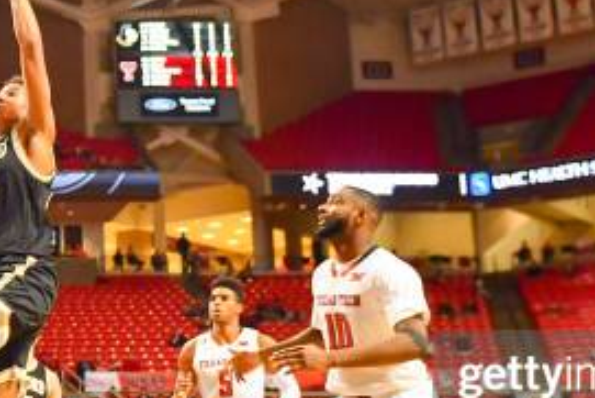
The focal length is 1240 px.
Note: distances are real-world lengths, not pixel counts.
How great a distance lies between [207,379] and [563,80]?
33.4m

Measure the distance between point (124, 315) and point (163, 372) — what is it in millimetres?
6028

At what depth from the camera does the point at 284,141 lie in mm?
37694

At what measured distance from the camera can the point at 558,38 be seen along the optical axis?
1581 inches

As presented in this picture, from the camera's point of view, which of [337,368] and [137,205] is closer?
[337,368]

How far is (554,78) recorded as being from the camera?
4046 cm

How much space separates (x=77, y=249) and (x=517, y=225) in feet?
50.5

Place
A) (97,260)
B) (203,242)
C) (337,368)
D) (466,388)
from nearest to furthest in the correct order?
(337,368) < (466,388) < (97,260) < (203,242)

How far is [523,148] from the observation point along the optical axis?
39041mm

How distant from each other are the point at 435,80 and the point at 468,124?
2.19 metres

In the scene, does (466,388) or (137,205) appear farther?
(137,205)

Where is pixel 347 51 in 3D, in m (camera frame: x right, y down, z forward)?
(1.68, -4.87, 41.32)

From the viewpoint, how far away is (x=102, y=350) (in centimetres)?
2905

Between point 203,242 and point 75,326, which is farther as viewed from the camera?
point 203,242

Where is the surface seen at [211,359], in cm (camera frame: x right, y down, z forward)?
(-59, 110, 850)

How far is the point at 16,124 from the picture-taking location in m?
6.09

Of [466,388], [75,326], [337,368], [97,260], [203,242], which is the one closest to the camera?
[337,368]

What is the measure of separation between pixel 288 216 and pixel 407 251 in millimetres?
4986

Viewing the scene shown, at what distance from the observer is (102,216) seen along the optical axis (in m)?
35.9

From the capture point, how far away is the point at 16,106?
6081 millimetres

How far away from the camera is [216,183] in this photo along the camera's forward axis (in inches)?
1490

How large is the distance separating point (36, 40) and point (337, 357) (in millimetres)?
2200

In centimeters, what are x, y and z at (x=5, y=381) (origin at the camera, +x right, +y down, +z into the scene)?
(-146, 91, 617)
